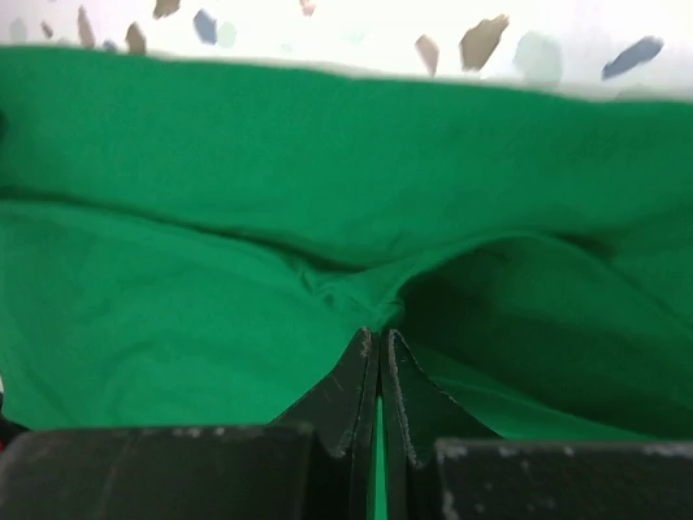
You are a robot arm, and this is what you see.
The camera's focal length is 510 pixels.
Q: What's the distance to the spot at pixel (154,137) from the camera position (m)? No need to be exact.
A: The camera is 0.26 meters from the spot at pixel (154,137).
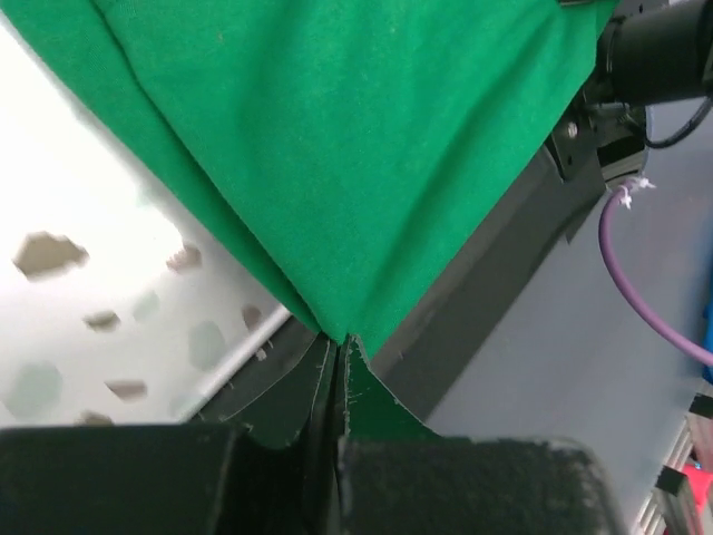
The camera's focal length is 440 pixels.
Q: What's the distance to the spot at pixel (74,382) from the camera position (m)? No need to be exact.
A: The camera is 0.15 meters from the spot at pixel (74,382).
